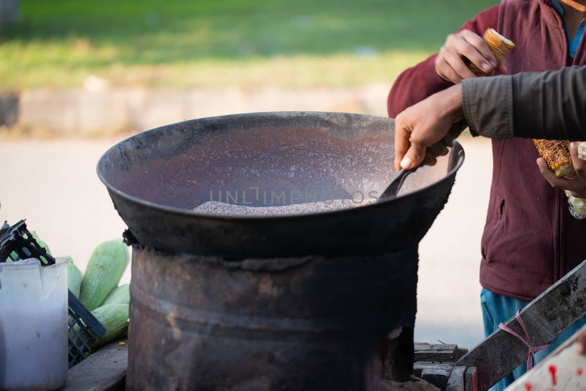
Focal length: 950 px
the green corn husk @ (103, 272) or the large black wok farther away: green corn husk
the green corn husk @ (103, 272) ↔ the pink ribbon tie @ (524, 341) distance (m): 0.78
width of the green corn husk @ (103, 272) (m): 0.07
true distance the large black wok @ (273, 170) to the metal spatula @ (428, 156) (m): 0.32
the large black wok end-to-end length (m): 0.52
